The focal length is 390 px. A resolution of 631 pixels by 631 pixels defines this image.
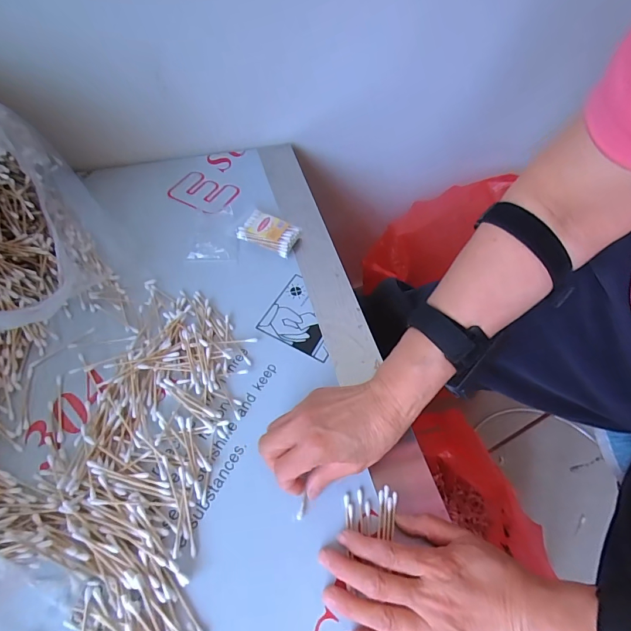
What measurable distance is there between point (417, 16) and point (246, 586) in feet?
2.163

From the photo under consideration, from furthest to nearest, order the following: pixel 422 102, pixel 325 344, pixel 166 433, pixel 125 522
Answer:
pixel 422 102 → pixel 325 344 → pixel 166 433 → pixel 125 522

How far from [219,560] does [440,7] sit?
679 millimetres

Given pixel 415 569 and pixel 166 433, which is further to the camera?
pixel 166 433

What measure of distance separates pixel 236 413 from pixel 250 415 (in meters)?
0.013

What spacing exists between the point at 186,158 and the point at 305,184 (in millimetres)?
203

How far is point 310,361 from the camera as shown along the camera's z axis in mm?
434

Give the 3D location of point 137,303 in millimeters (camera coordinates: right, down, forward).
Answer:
(-208, -15, 463)

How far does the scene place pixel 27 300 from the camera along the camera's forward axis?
0.445 metres

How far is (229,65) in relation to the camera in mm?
463

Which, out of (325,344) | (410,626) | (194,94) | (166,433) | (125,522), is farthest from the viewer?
(194,94)

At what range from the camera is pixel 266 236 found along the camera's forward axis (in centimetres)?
50.8

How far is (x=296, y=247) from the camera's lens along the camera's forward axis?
528mm

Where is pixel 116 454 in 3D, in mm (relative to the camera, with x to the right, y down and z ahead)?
(-183, 128, 367)

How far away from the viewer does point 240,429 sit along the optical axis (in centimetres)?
38.8

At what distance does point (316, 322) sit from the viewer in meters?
0.461

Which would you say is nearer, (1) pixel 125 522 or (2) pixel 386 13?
(1) pixel 125 522

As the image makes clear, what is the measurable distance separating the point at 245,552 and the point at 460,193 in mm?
683

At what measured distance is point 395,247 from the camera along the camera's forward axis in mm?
709

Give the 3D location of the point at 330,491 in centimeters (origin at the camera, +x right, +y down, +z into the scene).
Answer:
(1.4, 16.2, 36.3)

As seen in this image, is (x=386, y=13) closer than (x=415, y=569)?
No

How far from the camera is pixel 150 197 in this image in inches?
22.55

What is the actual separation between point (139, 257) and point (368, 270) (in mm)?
388
